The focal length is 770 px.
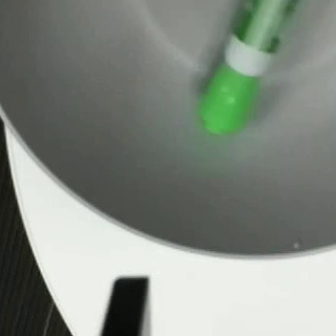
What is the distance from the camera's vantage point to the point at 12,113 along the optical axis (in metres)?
0.26

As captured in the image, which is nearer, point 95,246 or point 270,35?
point 270,35

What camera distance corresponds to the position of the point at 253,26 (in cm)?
28.0

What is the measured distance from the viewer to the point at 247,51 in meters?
0.28

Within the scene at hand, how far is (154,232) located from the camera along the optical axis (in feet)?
0.88

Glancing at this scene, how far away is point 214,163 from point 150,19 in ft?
0.20

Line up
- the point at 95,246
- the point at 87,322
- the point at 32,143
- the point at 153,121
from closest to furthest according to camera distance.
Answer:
the point at 32,143 → the point at 153,121 → the point at 95,246 → the point at 87,322

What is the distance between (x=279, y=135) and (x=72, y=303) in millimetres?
151

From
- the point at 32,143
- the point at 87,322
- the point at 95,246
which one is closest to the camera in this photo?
the point at 32,143

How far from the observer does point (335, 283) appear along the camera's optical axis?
36.0 centimetres

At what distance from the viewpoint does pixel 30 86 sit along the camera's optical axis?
268 millimetres

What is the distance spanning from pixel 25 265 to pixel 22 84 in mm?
1084

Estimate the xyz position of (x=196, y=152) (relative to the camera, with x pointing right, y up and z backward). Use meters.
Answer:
(0.011, 0.006, -0.297)

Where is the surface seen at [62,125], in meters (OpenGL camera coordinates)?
(-0.037, 0.015, -0.274)

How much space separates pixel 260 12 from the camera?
0.28 metres

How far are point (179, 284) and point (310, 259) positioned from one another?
6.5cm

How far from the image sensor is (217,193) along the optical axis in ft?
0.94

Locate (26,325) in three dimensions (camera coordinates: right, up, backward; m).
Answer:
(-0.254, -0.286, -1.383)

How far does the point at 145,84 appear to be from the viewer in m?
0.30

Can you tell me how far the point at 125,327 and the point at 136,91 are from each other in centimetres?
17.3

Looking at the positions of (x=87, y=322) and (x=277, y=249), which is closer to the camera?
(x=277, y=249)

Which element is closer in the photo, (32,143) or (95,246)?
(32,143)

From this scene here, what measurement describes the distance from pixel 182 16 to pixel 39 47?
59 millimetres
